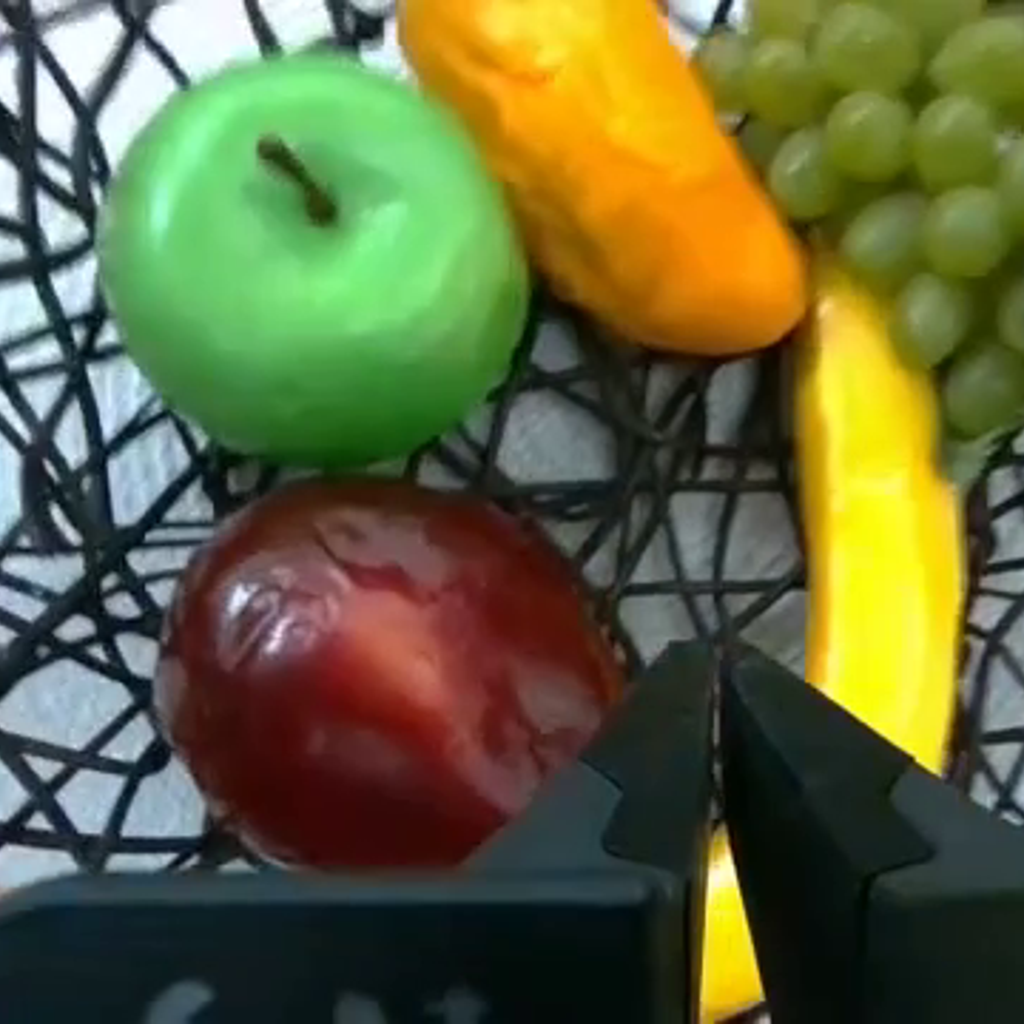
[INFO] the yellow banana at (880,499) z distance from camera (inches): 7.9
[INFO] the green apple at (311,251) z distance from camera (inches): 6.4
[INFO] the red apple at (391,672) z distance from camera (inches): 5.9
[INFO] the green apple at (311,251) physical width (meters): 0.073
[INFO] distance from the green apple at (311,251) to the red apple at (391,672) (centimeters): 7.6
